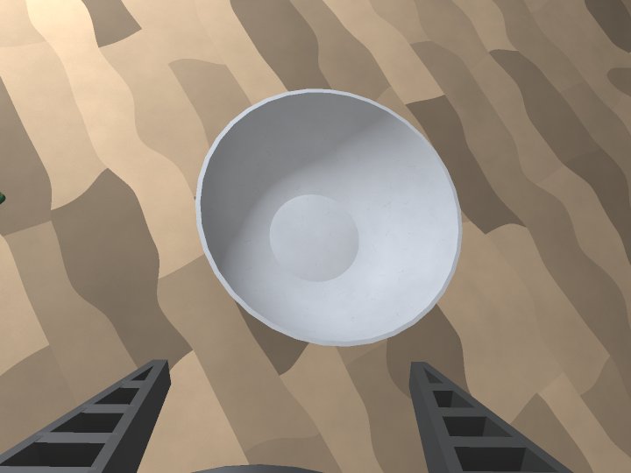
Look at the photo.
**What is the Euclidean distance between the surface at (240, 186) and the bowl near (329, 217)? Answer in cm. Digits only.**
8

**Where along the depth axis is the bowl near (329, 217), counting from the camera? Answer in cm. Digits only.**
37

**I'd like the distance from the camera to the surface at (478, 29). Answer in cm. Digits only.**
48

